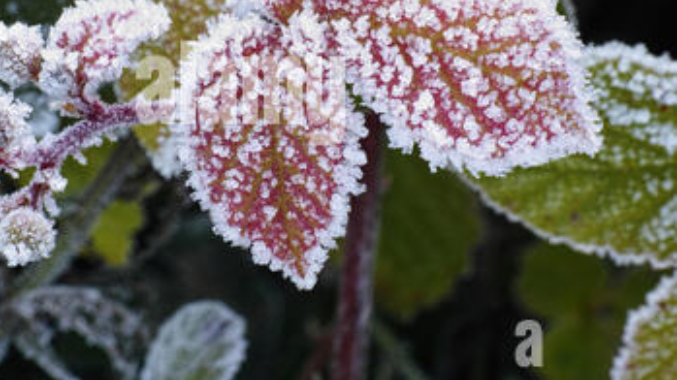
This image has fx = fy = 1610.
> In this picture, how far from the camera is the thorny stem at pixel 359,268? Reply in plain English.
The camera depth at the thorny stem at pixel 359,268 is 26.1 cm.
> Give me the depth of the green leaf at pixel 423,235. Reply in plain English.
In camera coordinates, the green leaf at pixel 423,235 has a depth of 32.6 cm.
